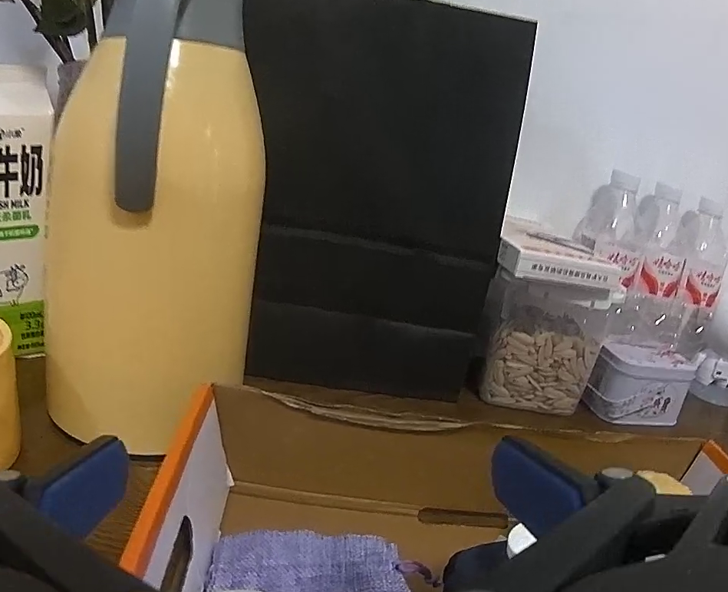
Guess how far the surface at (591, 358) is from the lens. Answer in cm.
Looks like 48.4 cm.

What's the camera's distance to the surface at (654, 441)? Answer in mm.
It's 328 mm away.

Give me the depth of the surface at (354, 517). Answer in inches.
Roughly 12.6 in.

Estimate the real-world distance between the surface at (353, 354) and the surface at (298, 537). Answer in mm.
Roughly 230 mm.

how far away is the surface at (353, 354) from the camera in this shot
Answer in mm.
Approximately 478 mm.

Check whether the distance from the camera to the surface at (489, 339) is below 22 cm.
no

